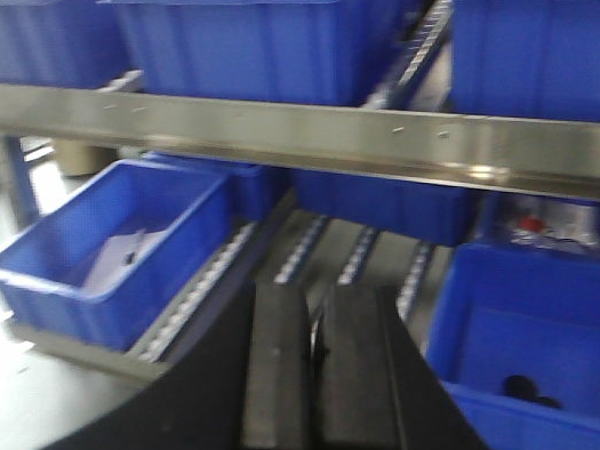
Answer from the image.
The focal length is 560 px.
Tell me the distance between the camera and the point at 117,202. In cm, please.
=> about 152 cm
The point at 241,15 is how far from the camera in cm?
=> about 74 cm
What's farther from the viewpoint: the point at 528,158 or the point at 31,110?
=> the point at 31,110
Who's closer to the camera, the point at 560,82 or the point at 250,182?
=> the point at 560,82
What is the distance between the point at 560,82 and the point at 528,158, measured point to point in cm?
=> about 9 cm
Are the camera and the point at 192,395 less than 3 cm apart? (yes/no)
=> no
what is distance between the point at 241,15 and the point at 31,110
In cm, please.
=> about 40 cm
